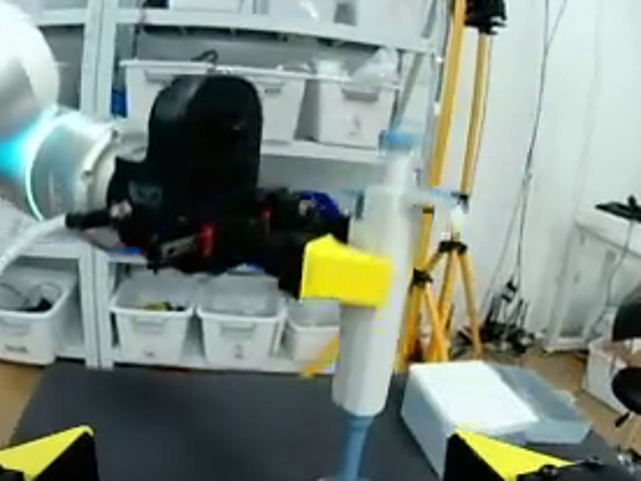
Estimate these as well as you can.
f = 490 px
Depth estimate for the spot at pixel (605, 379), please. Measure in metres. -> 1.964 metres
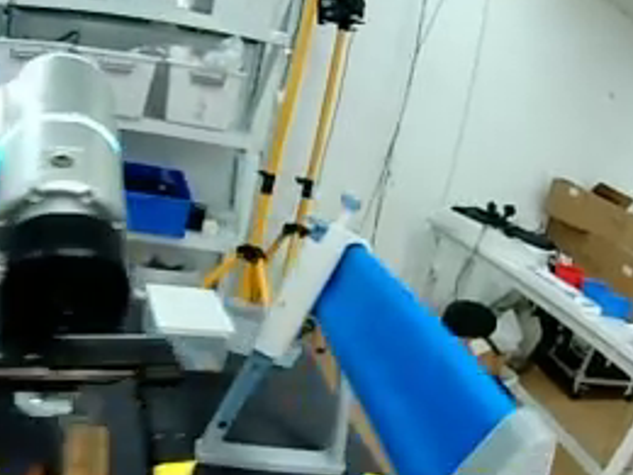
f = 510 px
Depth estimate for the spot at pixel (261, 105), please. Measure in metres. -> 2.238 metres
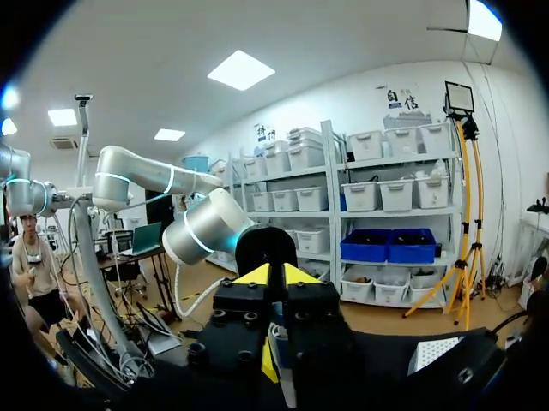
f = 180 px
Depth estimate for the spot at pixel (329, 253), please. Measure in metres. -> 1.667 metres
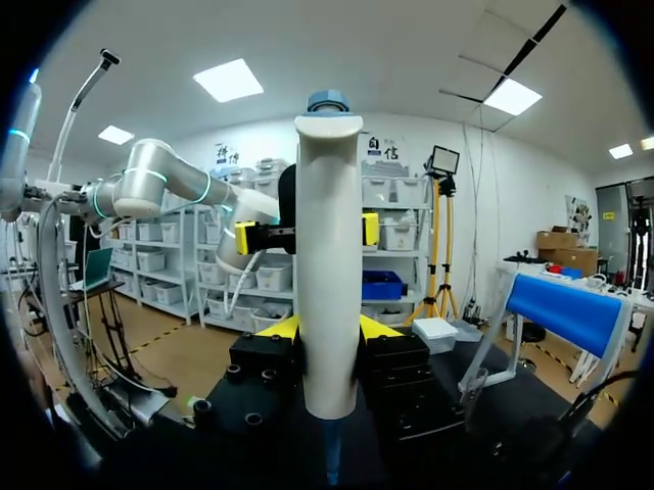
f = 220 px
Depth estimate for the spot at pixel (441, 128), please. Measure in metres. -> 2.269 metres
